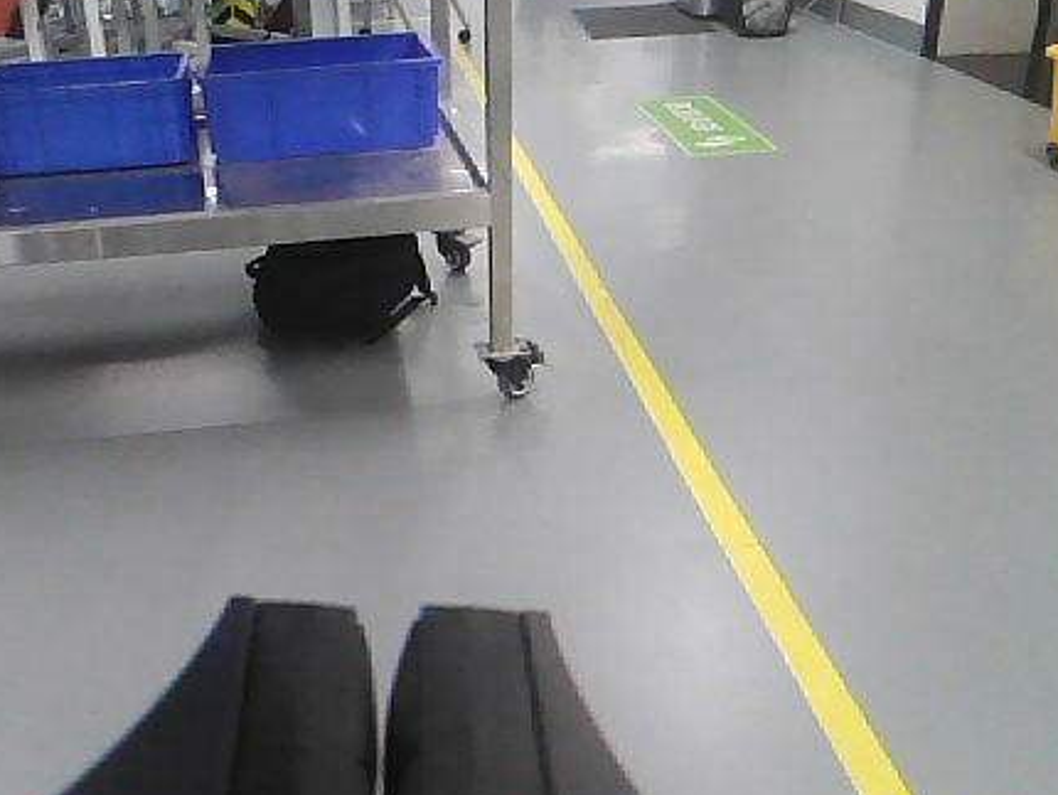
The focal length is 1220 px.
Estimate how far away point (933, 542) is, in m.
1.718
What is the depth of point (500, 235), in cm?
202.6
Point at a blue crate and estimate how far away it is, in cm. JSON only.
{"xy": [333, 94], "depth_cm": 227.0}
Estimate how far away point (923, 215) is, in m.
2.945
